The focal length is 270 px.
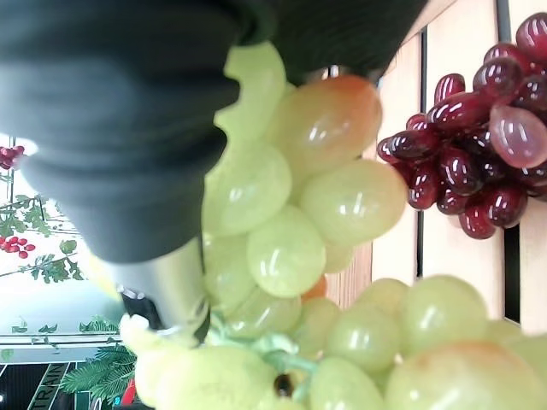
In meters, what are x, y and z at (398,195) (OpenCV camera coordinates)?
(0.045, -0.007, 0.089)

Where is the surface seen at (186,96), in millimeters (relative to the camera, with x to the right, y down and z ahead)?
(-13, -22, 49)

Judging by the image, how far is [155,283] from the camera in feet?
0.233

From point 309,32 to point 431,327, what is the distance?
0.088 m

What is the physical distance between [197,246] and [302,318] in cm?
5.4

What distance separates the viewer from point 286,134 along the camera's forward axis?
0.291 ft

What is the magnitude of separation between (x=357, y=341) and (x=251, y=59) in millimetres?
87

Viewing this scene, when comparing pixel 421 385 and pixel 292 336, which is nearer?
pixel 421 385

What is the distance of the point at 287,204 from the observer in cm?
9.8

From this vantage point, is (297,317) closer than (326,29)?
No

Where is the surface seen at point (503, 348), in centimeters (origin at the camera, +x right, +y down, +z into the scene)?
(6.6, 3.5, 7.2)

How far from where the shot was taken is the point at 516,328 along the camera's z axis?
8.3 centimetres

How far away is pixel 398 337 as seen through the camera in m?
0.083

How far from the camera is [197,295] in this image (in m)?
0.080

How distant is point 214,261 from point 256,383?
0.041 meters

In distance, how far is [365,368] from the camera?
0.081 meters

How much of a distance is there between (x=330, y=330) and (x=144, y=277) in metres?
0.066

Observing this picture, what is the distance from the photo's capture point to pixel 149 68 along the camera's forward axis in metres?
0.044

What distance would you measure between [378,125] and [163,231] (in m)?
0.075

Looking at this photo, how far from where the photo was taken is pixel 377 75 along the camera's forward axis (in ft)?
0.279
